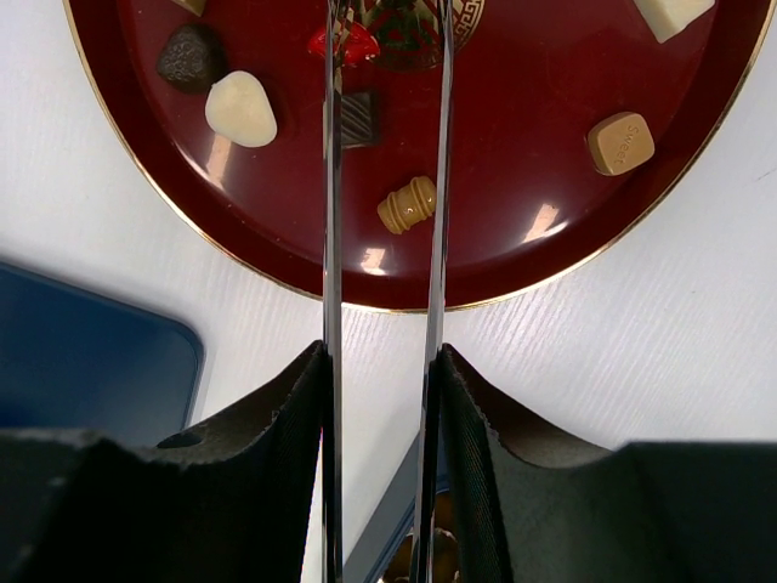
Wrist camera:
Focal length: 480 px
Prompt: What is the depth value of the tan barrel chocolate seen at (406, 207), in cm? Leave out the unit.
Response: 23.4

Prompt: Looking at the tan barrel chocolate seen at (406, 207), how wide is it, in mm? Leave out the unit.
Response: 19

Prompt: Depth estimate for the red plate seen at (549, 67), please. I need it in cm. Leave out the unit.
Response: 22.4

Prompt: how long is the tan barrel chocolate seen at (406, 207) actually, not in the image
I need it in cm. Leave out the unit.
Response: 3.0

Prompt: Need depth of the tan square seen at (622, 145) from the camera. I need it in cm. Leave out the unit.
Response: 22.3

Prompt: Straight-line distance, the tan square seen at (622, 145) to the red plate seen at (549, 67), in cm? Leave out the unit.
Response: 5.1

